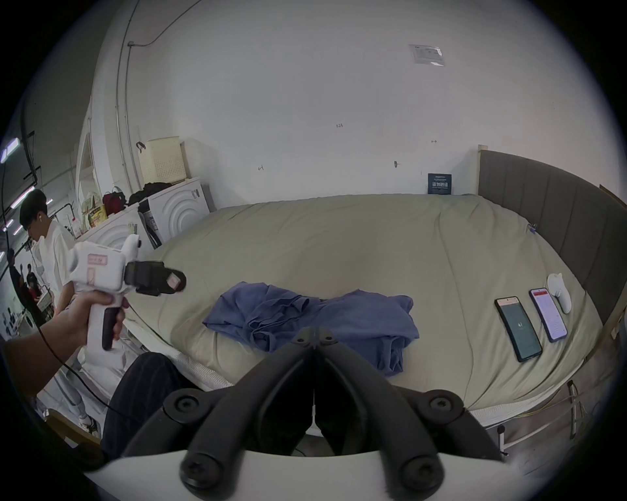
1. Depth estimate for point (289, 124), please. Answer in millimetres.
roughly 1088 mm
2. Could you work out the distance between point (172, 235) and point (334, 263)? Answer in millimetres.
roughly 1316 mm
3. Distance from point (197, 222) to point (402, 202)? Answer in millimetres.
roughly 1380 mm
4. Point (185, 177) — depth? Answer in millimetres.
roughly 1430 mm
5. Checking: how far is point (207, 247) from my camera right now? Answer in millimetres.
roughly 770 mm
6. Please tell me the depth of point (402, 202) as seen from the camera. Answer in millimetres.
roughly 871 mm
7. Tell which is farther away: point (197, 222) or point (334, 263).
point (197, 222)
